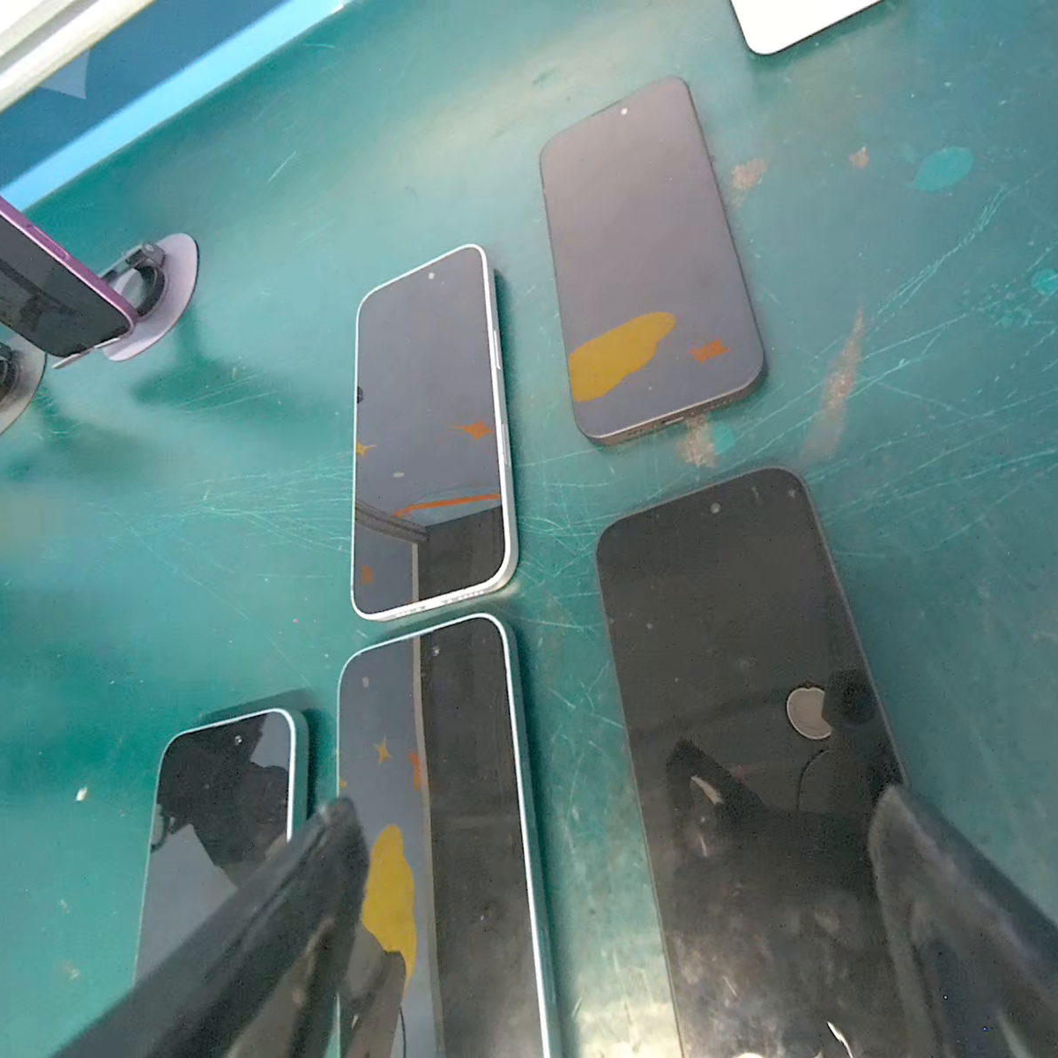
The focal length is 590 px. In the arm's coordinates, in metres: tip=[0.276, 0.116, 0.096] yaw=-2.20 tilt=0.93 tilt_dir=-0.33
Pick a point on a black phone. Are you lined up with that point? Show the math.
Black phone: pixel (757, 733)
Where the gripper would land, going straight down: (708, 795)
Offset right in the picture ~ 0.015 m
Offset up in the picture ~ 0.016 m
Picture right, in the arm's axes = (cos(yaw), sin(yaw)) = (cos(-2.20), sin(-2.20)) = (-0.589, -0.808)
Picture up, in the arm's axes = (-sin(yaw), cos(yaw)) = (0.808, -0.589)
Move = offset right * picture right + offset up * picture up = 0.015 * (-0.589, -0.808) + 0.016 * (0.808, -0.589) = (0.004, -0.022) m
New position = tip + move = (0.276, 0.116) + (0.004, -0.022) = (0.280, 0.094) m
Distance to move = sqrt(0.004**2 + (-0.022)**2) = 0.022 m
Lined up (within 0.02 m)? 0.022 >= 0.02, so no
